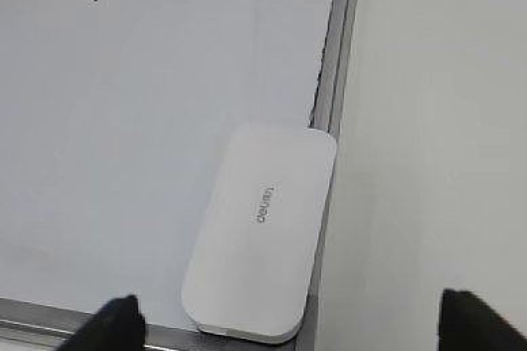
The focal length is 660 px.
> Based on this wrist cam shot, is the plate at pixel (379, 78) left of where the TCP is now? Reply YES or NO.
This photo doesn't show any plate.
